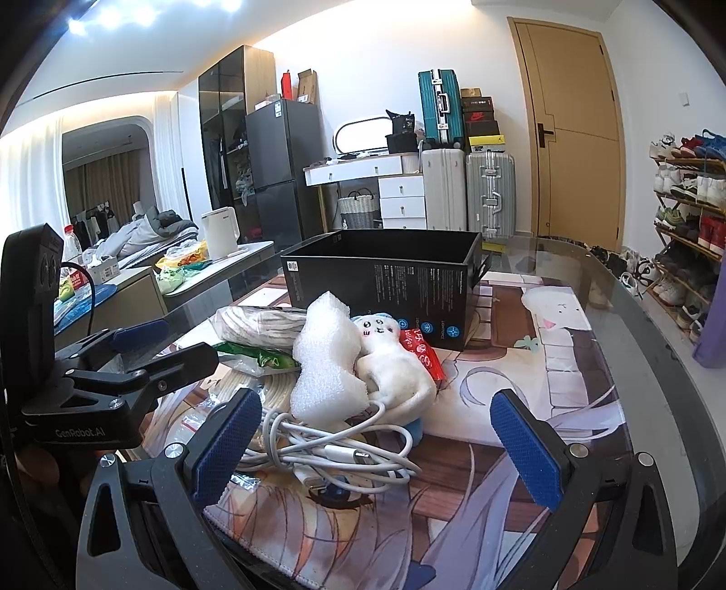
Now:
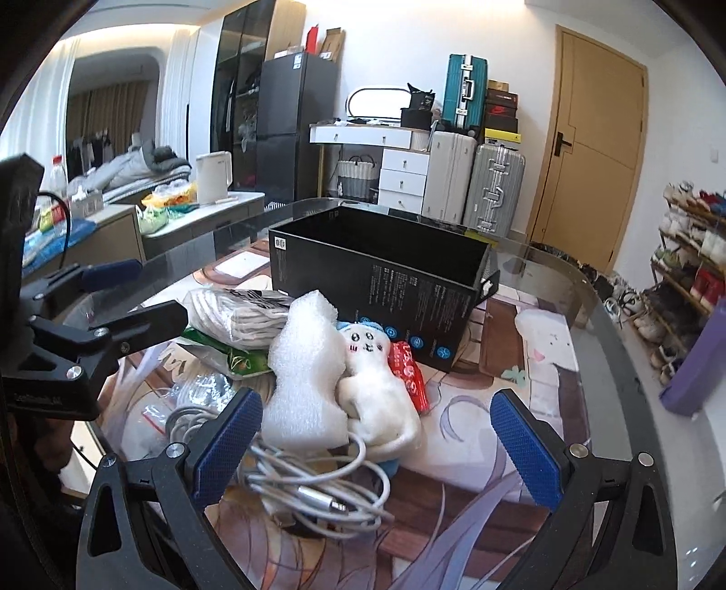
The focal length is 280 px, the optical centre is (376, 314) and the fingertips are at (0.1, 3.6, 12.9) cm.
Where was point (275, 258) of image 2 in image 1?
[290, 280]
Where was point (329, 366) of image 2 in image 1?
[345, 345]
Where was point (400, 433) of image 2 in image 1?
[415, 391]
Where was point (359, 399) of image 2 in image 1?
[375, 370]
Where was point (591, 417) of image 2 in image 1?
[611, 367]
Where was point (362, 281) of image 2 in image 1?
[369, 285]
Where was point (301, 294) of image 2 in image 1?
[315, 299]
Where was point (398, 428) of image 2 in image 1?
[413, 387]
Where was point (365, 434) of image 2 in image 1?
[384, 397]
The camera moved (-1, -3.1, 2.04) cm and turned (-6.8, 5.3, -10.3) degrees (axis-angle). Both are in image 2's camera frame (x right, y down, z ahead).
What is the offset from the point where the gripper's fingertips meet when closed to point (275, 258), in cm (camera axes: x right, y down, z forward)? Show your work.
Match in image 1: (290, 280)
Lens distortion: small
Corrected for the turn = (290, 280) rotated by (6.8, -5.3, 10.3) degrees = (269, 226)
Disparity in y = 226 - 258 = -32 px
Pixels from centre = 226 - 314 = -88 px
Depth = (focal length * move down - pixels from centre * move ahead) / disparity = (280 * (-3.1) - (-88) * 2.04) / (-32) = (-868 - (-179.52)) / (-32) = -688.48 / (-32) = 21.5 cm
Right of the camera: about -8.3 cm
Down from the camera: about -4.7 cm
From the fingertips = (right, down, depth) - fingertips = (-8.3, -4.7, 21.5) - (0.1, 3.6, 12.9) = (-8.4, -8.3, 8.6) cm
Would the fingertips close on that exact spot? no
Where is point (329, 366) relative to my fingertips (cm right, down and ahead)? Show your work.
Match in image 1: (345, 345)
Lens distortion: small
Corrected for the turn = (345, 345) rotated by (6.8, -5.3, 10.3) degrees = (317, 304)
Disparity in y = 304 - 366 = -62 px
Pixels from centre = 304 - 314 = -10 px
Depth = (focal length * move down - pixels from centre * move ahead) / disparity = (280 * (-3.1) - (-10) * 2.04) / (-62) = (-868 - (-20.4)) / (-62) = -847.6 / (-62) = 13.7 cm
Right of the camera = (x - centre x) * depth / focal length = (329 - 376) * 13.7 / 280 = -2.3 cm
Down from the camera = (y - centre y) * depth / focal length = (366 - 314) * 13.7 / 280 = 2.5 cm
From the fingertips = (right, down, depth) - fingertips = (-2.3, 2.5, 13.7) - (0.1, 3.6, 12.9) = (-2.4, -1.1, 0.8) cm
Would the fingertips close on that exact spot? maybe
